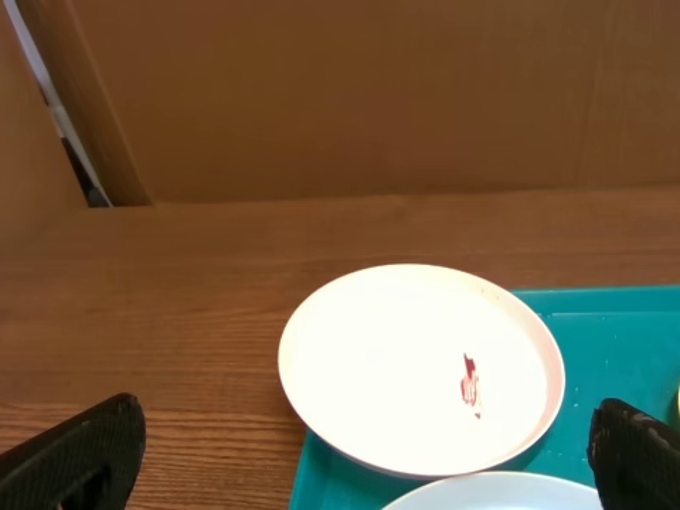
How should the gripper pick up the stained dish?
Grip its rim gently, keeping it level
What's the depth of pixel (275, 206) in this frame? (in millimeters)
About 628 millimetres
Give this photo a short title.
Dishes and tray on a wooden table
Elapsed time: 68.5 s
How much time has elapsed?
The elapsed time is 68.5 s.
So how far is pixel (665, 463) from the white plate at (418, 364)? (in millimeters)
About 252 millimetres
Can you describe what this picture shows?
Two dark gripper fingers reach over a wooden table where a white plate with a reddish smear rests partly on a teal tray, with another white dish in front of it and a brown panel behind.
